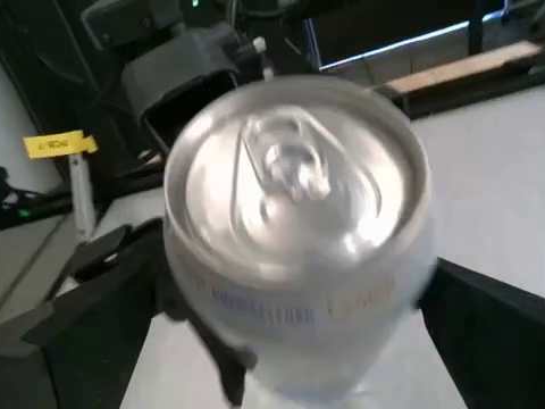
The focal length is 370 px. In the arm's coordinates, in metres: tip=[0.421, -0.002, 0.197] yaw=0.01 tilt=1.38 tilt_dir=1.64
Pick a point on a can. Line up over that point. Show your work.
Can: at (300, 243)
Where the gripper would land: (286, 269)
Offset right in the picture ≈ 0.008 m
Offset up in the picture ≈ -0.022 m, after correcting for the viewing angle (in raw pixels, the point is above the landing spot)
Picture right, in the arm's axes = (cos(yaw), sin(yaw)) = (cos(0.01), sin(0.01)) = (1.000, 0.010)
Picture up, in the arm's axes = (-sin(yaw), cos(yaw)) = (-0.010, 1.000)
Move = offset right × picture right + offset up × picture up = 0.008 × (1.000, 0.010) + (-0.022) × (-0.010, 1.000) = (0.008, -0.022) m
Target = tip + move = (0.421, -0.002) + (0.008, -0.022) = (0.429, -0.024) m
Distance to move = √(0.008² + (-0.022)²) = 0.023 m
Lined up to begin with (within 0.02 m)? 0.023 ≥ 0.02, so no
